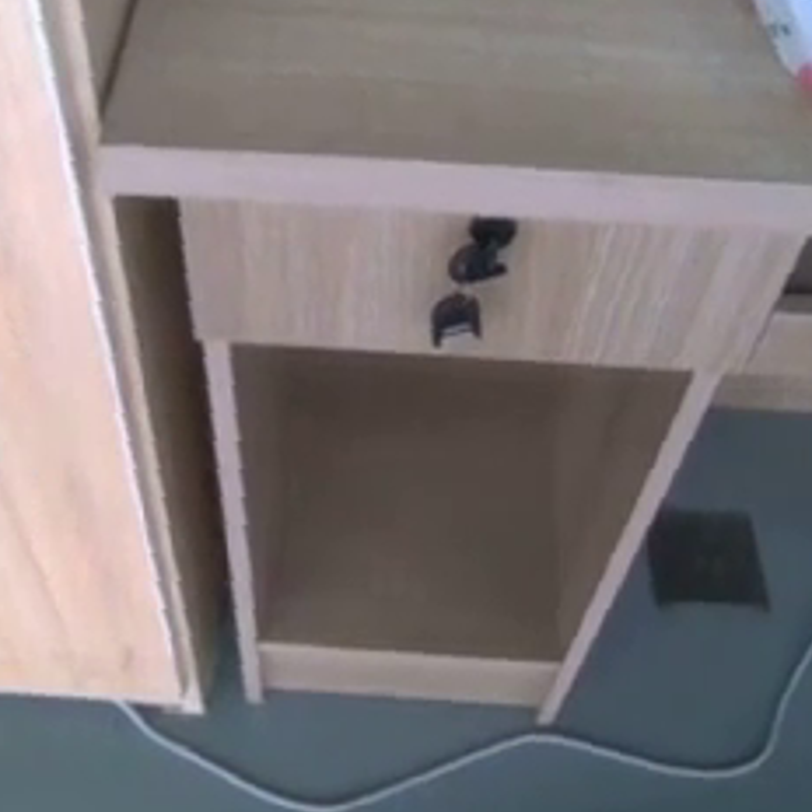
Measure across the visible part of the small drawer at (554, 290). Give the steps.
Physical size: about 28.4 cm
Edge pixels: (190, 268), (766, 304)
Size in the image = sqrt((766 - 190)^2 + (304 - 268)^2) = 577 px
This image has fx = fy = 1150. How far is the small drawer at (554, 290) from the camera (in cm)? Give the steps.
Distance from the camera = focal length * physical size / size in the image = 1150 * 28.4 / 577 = 56.6 cm
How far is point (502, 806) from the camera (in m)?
1.027
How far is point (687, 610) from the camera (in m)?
1.136
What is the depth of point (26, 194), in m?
0.518
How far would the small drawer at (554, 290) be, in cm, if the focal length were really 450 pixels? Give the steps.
Distance from the camera = focal length * physical size / size in the image = 450 * 28.4 / 577 = 22.1 cm
